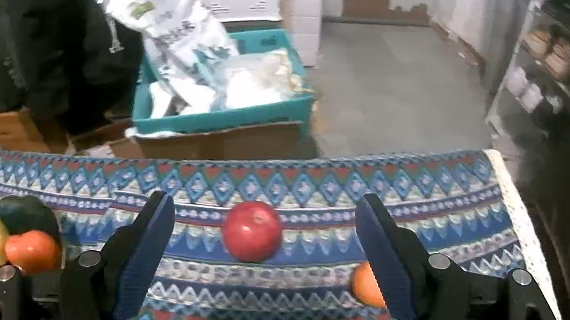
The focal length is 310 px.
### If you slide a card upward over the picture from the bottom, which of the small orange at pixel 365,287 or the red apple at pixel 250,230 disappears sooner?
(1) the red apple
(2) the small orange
(2)

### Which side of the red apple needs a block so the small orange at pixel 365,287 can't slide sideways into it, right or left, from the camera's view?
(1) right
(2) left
(1)

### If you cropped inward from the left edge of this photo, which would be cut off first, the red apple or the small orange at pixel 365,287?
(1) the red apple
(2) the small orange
(1)

